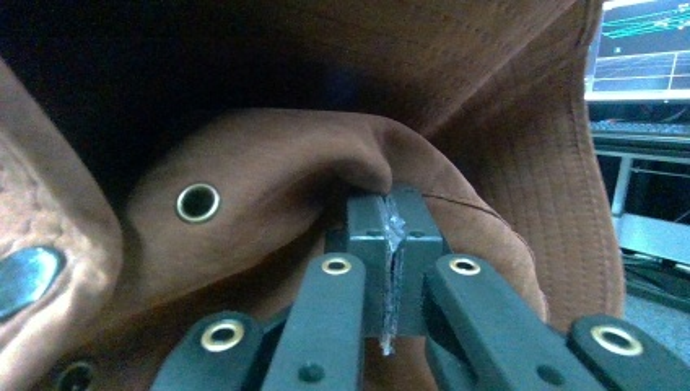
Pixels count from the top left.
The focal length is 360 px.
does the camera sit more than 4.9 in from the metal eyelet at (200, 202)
no
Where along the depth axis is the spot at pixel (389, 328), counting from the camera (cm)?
8.6 cm
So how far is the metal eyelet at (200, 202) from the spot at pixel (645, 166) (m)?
1.807 m
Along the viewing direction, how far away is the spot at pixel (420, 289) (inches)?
3.3 in
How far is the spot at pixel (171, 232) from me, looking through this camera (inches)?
3.0 in
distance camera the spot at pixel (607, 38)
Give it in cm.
130.4 cm
